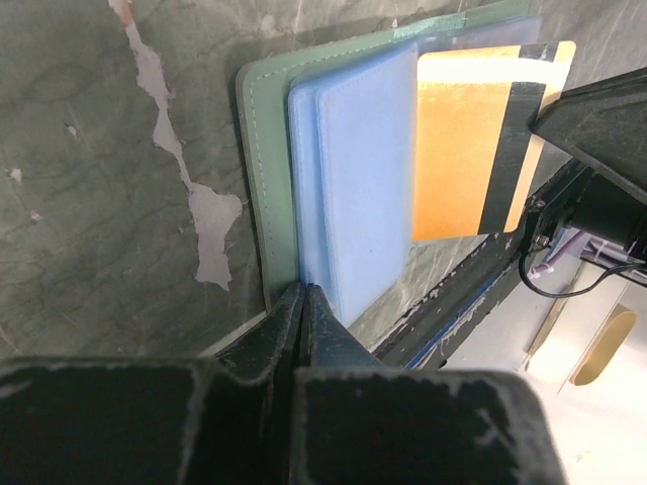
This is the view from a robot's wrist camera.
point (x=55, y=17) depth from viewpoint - 70 mm
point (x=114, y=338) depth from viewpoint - 108 mm
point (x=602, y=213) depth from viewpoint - 363 mm
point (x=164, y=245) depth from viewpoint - 106 mm
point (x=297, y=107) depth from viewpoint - 104 mm
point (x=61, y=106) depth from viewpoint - 76 mm
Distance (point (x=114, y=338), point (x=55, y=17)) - 77 mm
